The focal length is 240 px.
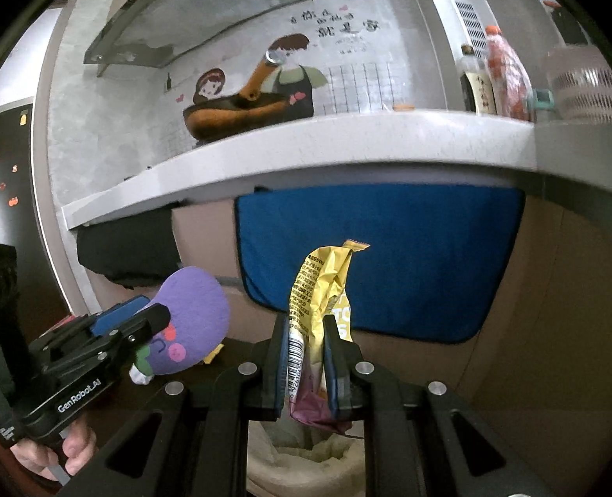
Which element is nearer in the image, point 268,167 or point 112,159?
point 268,167

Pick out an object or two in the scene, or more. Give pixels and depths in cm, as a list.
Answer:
- cream liner (275, 464): 18.3 cm
- crumpled yellow snack wrapper (322, 276): 12.3 cm

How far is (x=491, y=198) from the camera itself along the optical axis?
8.06 inches

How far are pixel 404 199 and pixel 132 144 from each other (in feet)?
4.229

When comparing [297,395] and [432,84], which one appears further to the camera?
[432,84]

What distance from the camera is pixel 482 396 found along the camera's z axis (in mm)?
273

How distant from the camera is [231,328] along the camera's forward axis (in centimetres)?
43.3

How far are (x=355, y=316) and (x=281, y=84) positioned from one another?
838 millimetres

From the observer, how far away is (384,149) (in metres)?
0.218

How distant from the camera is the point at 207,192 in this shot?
0.353 m

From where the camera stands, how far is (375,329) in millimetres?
316

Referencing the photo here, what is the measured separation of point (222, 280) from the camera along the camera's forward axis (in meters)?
0.407

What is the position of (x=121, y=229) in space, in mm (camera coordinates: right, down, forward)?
(-426, -49, 438)

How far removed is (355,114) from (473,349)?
1.173 feet

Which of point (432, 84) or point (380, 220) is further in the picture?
point (432, 84)

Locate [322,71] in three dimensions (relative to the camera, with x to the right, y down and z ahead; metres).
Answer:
(0.057, -0.625, 0.679)

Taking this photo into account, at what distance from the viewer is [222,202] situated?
13.15 inches

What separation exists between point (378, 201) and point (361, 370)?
0.214m
